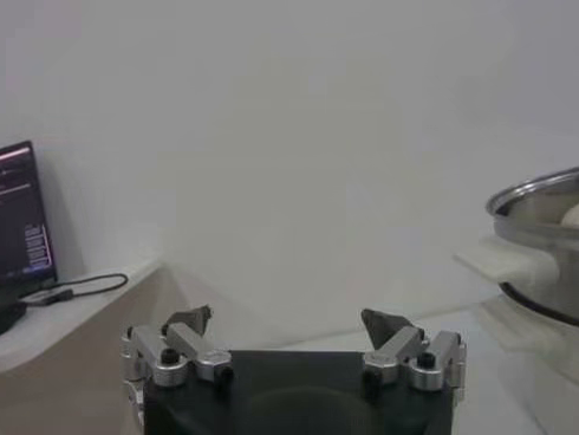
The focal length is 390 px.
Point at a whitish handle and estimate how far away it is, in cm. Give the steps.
Location: (505, 261)
Endpoints: (463, 249), (557, 279)
Apparent span = √((557 − 463)² + (279 − 249)²) = 99 px
Physical span ≈ 7.9 cm
Depth = focal length × physical span / apparent span = 390 × 7.9 / 99 = 31.1 cm
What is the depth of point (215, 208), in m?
0.667
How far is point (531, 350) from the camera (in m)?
0.302
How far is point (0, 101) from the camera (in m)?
0.702
